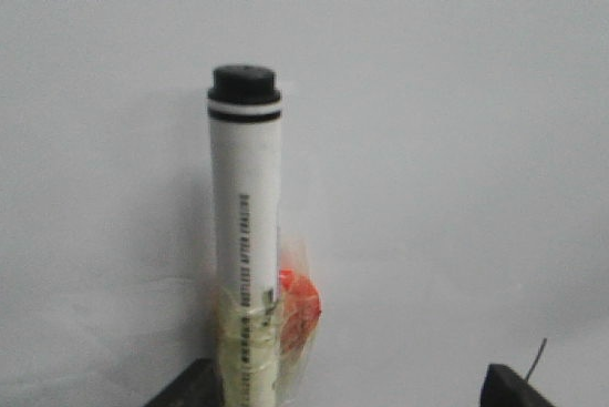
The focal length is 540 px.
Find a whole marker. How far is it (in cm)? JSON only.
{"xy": [245, 97], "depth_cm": 11.6}
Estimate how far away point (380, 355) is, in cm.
19.6
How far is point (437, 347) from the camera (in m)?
0.208
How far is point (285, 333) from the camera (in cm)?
15.8
